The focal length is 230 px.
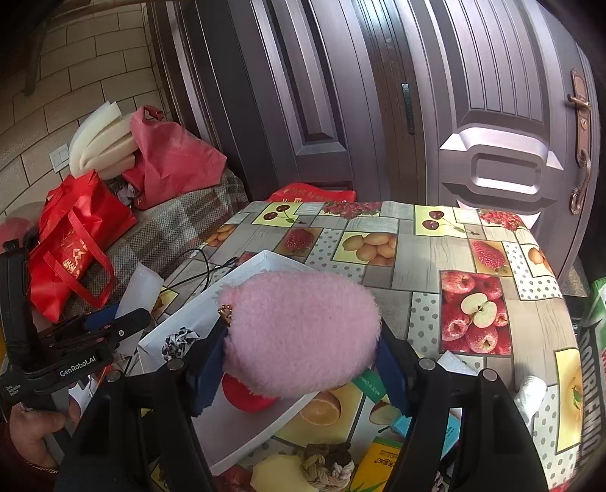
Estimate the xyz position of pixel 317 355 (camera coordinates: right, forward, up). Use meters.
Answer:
(0.007, 0.091, -0.041)

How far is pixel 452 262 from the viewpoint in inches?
14.26

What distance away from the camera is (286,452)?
19.3 centimetres

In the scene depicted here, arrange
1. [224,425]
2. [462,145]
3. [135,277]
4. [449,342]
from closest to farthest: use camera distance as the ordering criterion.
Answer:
[135,277]
[224,425]
[449,342]
[462,145]

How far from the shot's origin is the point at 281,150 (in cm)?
88.7

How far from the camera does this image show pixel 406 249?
0.424m

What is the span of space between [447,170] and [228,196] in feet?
2.446

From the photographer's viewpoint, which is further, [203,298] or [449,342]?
[203,298]

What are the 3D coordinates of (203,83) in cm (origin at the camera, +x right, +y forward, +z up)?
(-35.3, 62.3, 63.1)

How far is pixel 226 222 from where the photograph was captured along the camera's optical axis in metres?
0.675

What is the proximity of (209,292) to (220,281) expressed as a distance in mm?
28

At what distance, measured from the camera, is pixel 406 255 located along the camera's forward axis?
41.0 cm

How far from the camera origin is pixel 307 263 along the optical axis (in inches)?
17.99

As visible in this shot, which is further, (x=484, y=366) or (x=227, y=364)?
(x=484, y=366)

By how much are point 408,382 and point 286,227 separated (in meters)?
0.533

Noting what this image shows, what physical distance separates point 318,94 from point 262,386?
2.820ft

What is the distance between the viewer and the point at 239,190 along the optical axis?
795 mm

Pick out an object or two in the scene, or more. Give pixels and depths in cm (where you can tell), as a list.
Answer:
- fruit-print tablecloth (417, 288): 34.5 cm
- white box (242, 273)
- pale yellow foam slab (277, 473)
- black-and-white patterned scrap (180, 341): 30.9 cm
- fluffy pink pouch (303, 333): 9.4 cm
